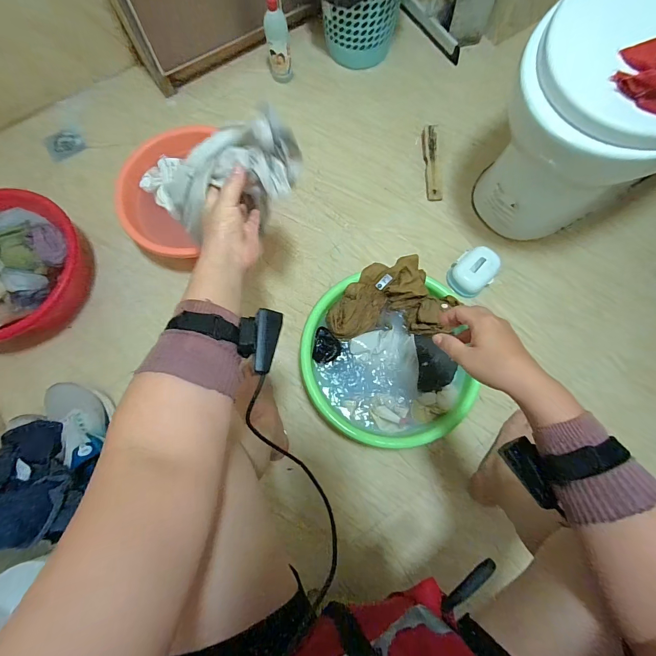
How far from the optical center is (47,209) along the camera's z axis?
799 millimetres

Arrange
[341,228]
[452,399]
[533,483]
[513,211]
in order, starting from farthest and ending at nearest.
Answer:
[341,228], [513,211], [452,399], [533,483]

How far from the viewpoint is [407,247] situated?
36.42 inches

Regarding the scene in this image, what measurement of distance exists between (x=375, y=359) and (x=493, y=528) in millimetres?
432

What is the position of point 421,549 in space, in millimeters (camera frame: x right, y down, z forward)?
(198, 470, 719)

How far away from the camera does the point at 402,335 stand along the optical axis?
0.73 m

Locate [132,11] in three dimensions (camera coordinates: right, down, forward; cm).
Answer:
(-45.0, -72.7, 78.1)

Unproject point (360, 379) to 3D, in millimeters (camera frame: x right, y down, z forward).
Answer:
(68, 108, 711)

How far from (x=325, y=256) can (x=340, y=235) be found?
79 millimetres

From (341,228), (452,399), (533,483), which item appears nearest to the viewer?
(533,483)

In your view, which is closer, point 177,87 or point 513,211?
point 513,211

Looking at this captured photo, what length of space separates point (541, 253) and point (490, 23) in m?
0.68

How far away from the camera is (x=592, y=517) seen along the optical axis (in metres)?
0.30

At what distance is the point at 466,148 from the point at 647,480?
989 mm

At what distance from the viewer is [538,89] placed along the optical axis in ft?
1.75

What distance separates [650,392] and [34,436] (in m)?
1.38

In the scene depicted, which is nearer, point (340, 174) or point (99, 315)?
point (99, 315)

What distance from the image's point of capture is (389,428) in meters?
0.69

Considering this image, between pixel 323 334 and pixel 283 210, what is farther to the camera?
pixel 283 210

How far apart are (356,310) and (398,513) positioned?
456mm

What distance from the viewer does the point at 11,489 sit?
63.4 cm

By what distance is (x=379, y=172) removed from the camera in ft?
3.22

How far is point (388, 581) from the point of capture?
0.70 meters
